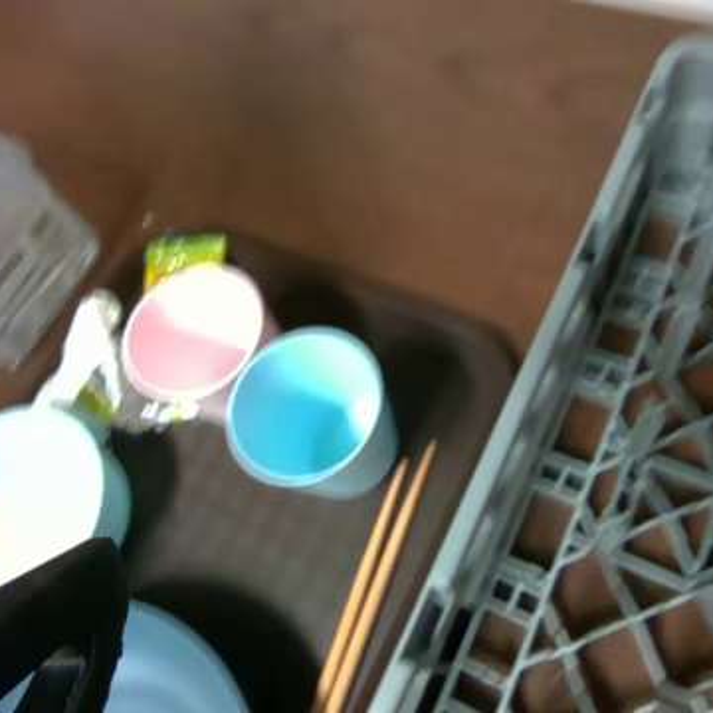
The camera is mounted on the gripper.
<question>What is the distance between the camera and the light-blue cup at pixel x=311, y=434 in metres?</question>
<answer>0.367</answer>
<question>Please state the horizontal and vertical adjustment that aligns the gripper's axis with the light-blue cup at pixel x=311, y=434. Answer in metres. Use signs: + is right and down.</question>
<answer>(-0.082, 0.124)</answer>
